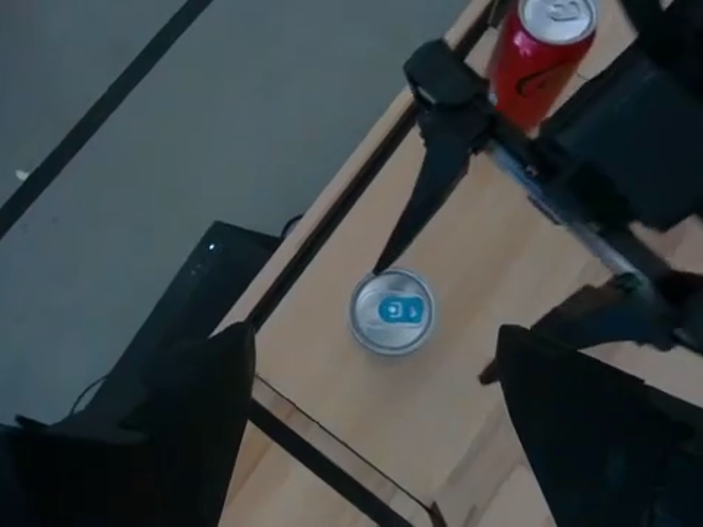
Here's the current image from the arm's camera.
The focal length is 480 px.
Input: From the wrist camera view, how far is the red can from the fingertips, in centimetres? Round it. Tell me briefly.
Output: About 31 cm from the red can.
